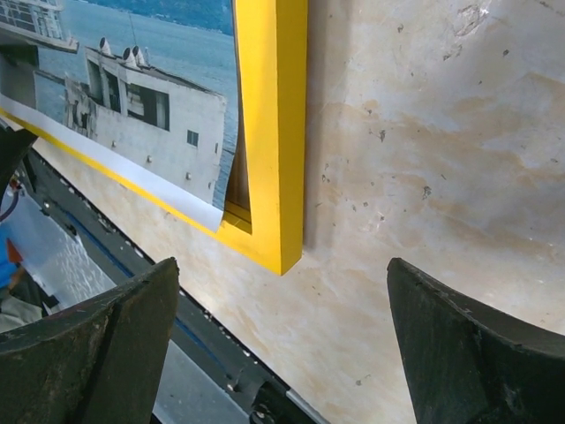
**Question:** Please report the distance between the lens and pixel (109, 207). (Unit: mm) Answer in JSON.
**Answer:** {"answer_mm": 404}

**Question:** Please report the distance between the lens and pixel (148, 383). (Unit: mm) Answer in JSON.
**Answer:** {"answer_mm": 117}

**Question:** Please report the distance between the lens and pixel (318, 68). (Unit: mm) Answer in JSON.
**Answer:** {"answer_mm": 162}

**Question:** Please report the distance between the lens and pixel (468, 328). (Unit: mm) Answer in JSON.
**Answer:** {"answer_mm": 82}

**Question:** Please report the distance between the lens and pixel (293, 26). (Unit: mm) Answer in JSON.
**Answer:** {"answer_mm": 150}

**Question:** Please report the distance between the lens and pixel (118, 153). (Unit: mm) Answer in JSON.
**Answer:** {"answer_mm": 280}

